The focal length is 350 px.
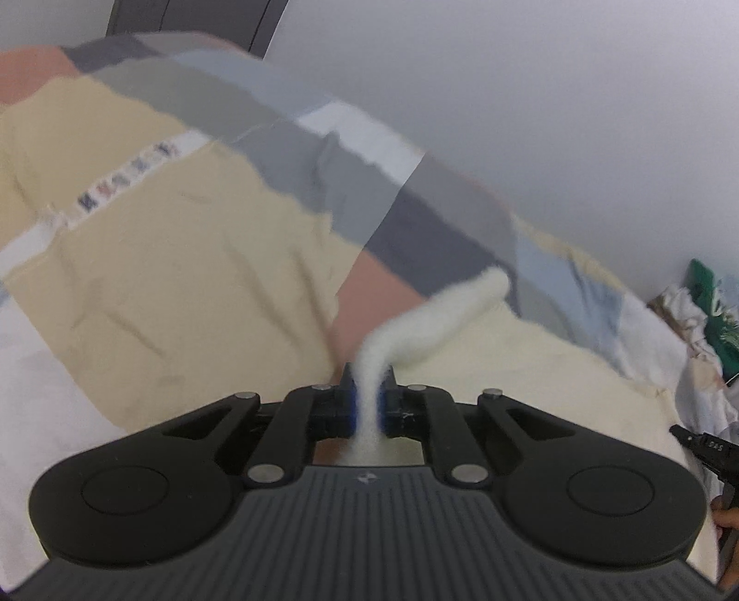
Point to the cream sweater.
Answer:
[531, 370]

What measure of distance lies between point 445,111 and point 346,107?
51.6cm

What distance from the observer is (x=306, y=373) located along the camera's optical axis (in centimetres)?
19.7

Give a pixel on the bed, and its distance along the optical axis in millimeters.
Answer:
(185, 278), 196 millimeters

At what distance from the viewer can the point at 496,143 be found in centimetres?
93.4

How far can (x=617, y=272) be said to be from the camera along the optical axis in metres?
1.031

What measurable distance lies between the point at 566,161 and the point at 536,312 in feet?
2.563

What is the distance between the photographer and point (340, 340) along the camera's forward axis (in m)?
0.226

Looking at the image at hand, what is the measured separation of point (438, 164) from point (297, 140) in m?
0.268

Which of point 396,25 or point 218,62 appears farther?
point 396,25

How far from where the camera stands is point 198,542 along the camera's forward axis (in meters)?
0.039

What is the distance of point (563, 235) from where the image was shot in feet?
3.379

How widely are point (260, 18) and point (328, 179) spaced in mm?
996

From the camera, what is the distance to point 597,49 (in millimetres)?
649

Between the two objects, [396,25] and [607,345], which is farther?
[396,25]

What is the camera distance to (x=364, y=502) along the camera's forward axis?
0.053 m

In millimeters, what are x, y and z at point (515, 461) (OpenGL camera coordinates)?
(33, -38, -66)

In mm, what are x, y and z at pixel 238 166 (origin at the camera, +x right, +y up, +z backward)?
(-122, 116, -294)

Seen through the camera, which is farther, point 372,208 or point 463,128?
point 463,128
